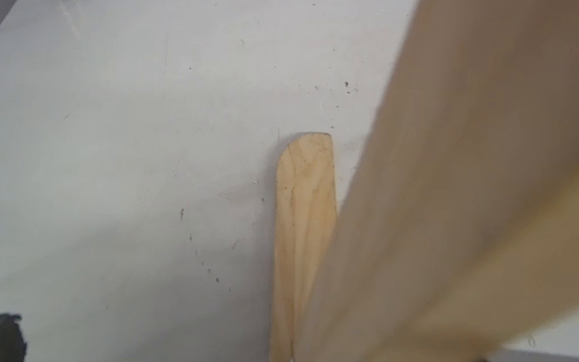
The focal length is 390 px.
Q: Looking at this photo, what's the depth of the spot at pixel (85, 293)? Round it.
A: 19 cm
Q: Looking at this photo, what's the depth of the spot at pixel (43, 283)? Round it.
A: 19 cm
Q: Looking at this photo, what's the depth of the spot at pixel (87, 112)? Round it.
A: 25 cm
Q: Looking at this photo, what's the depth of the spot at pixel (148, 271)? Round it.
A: 20 cm
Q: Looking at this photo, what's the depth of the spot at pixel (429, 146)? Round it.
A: 5 cm
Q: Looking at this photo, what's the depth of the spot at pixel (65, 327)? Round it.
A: 18 cm
